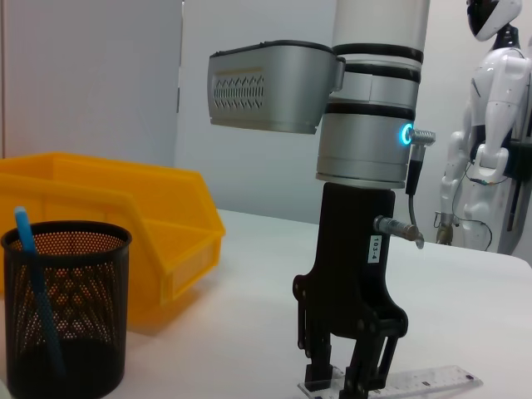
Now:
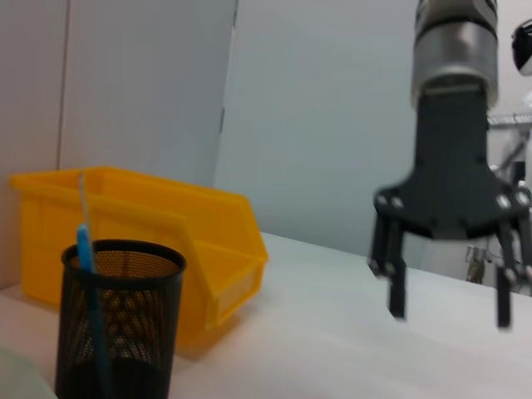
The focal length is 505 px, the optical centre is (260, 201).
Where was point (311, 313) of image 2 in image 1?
[271, 283]
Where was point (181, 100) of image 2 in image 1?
[132, 80]
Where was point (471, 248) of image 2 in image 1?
[439, 213]
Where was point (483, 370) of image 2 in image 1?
[436, 324]
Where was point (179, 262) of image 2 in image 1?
[125, 238]
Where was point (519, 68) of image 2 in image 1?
[476, 34]
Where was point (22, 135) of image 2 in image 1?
out of view
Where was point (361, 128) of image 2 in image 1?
hidden
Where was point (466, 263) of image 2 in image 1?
[435, 228]
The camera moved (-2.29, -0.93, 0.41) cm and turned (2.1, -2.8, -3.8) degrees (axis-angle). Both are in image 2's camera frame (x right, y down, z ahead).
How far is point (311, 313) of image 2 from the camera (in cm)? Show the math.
Match in image 1: (271, 283)
Lens distortion: small
Without the rotation = (271, 283) rotated by (-2.1, 2.8, 3.8) degrees = (290, 304)
Parallax in x = 290 - 311 = -21 px
Pixels from centre = 290 - 260 = 30 px
Depth = (focal length · move right - pixels from centre · move ahead) / parallax = (505 · (-2.29) - 30 · 0.41) / (-21) = (-1156.45 - 12.3) / (-21) = -1168.75 / (-21) = 55.7 cm
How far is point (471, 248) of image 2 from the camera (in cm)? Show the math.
Match in image 1: (439, 213)
Lens distortion: small
Without the rotation = (439, 213) rotated by (-2.1, 2.8, 3.8) degrees = (466, 245)
Parallax in x = 466 - 471 = -5 px, too small to triangulate
Depth by eye ≈ 232.0 cm
